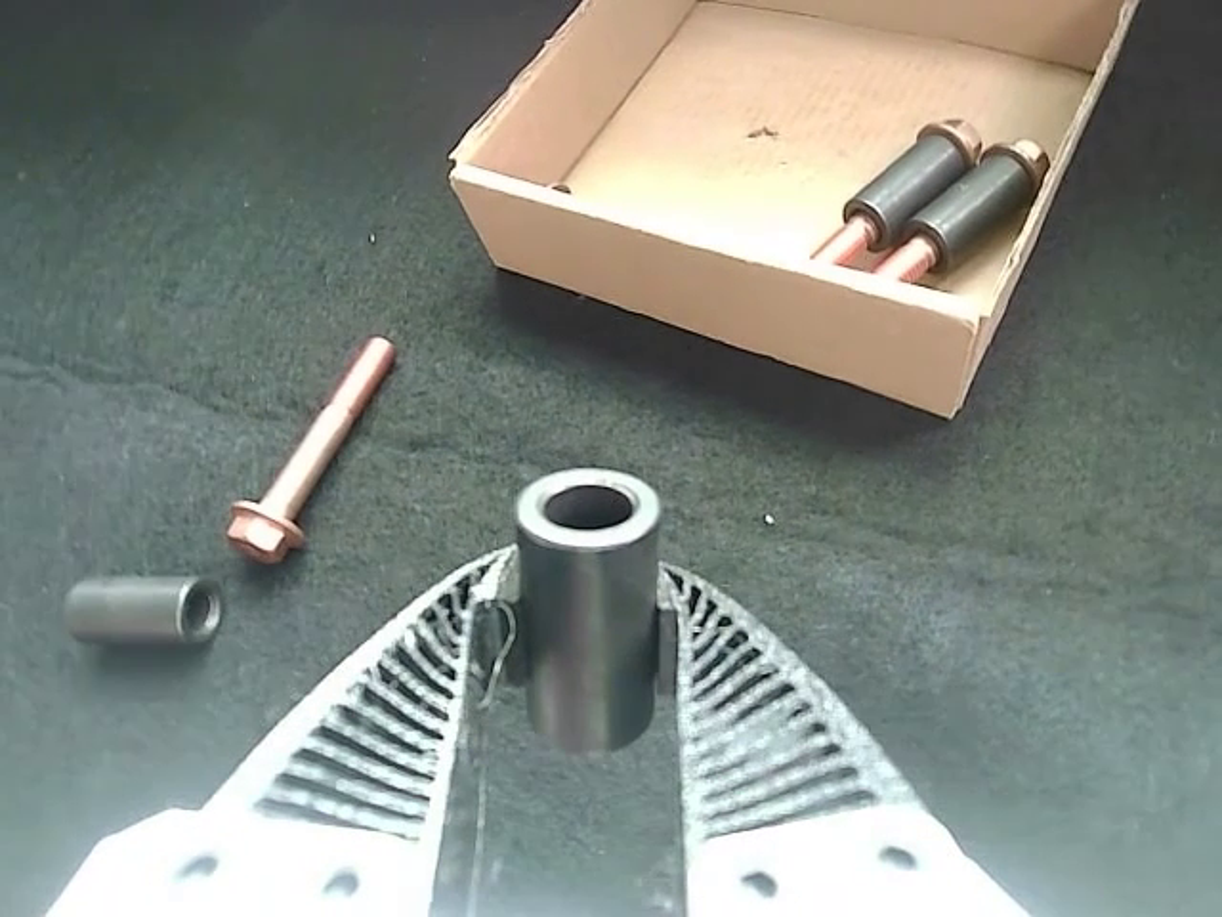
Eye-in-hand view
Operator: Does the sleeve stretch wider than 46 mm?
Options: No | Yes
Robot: No
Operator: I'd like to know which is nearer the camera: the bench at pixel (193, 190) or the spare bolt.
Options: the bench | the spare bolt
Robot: the spare bolt
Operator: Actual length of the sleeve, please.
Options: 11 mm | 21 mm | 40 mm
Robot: 40 mm
